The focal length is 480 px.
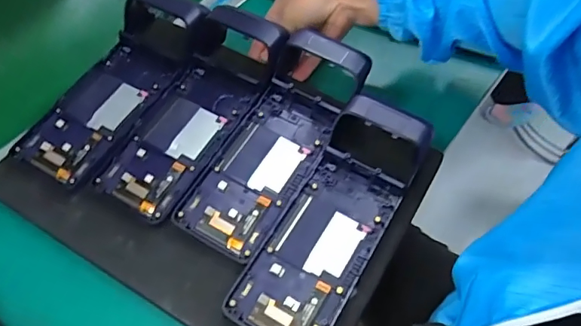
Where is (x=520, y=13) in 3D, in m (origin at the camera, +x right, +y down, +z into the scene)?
(0.183, -0.119, 0.375)

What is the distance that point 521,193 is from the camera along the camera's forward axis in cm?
135.4

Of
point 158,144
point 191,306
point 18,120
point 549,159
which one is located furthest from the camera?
point 549,159

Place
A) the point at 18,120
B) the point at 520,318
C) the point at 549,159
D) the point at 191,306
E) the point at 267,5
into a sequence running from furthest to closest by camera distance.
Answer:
the point at 549,159
the point at 18,120
the point at 267,5
the point at 191,306
the point at 520,318

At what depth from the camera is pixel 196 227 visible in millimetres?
398

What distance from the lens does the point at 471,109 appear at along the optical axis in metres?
0.515

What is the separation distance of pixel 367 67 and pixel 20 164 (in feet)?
1.078

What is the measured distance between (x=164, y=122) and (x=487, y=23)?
11.75 inches

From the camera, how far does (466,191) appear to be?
1.322m

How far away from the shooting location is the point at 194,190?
0.414m

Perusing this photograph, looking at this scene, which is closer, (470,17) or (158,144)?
(470,17)

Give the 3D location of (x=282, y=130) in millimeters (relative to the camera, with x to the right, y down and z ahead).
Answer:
(-7, -30, 445)

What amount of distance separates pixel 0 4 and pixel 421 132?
2.908 feet

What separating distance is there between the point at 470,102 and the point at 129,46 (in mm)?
367

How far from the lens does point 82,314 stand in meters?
0.394

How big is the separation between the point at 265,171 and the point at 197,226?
76 mm

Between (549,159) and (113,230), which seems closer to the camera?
(113,230)

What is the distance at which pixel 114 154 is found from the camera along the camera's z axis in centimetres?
43.7

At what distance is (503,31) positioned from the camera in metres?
0.390

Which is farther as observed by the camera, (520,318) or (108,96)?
(108,96)

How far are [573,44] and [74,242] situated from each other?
0.418 metres

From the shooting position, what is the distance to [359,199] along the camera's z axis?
411 millimetres

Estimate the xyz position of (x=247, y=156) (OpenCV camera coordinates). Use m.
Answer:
(-0.039, -0.006, 0.431)
